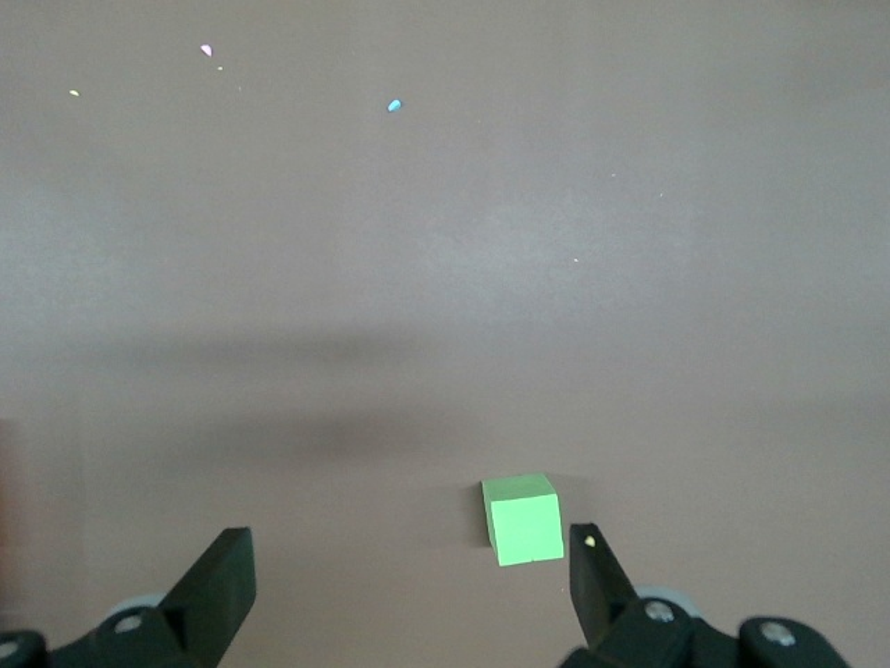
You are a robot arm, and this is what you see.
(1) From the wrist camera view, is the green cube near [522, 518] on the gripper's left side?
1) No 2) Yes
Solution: 1
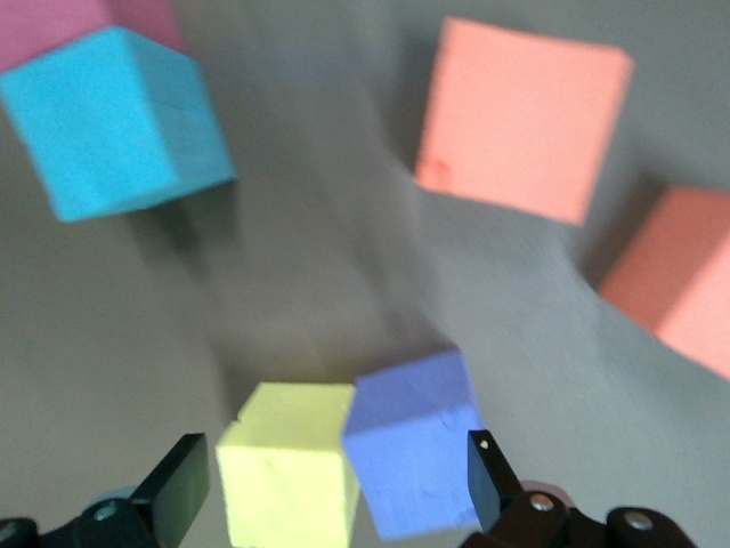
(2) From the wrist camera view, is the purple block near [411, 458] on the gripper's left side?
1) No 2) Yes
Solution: 1
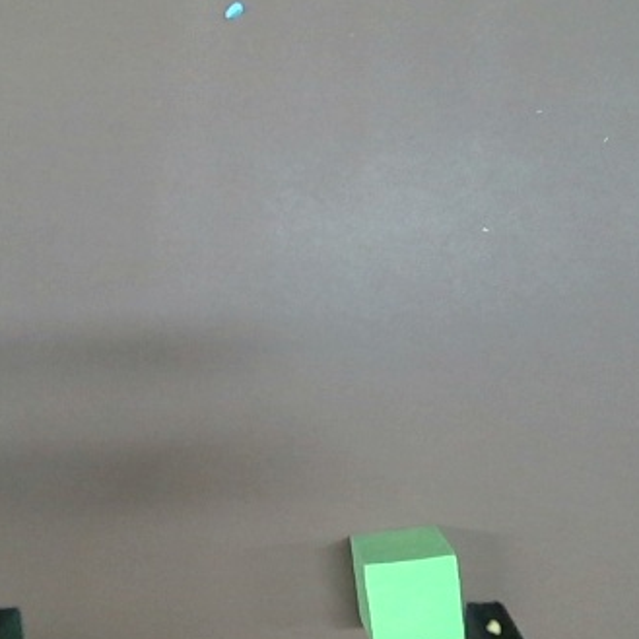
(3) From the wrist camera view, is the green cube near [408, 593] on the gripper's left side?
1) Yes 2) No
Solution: 2
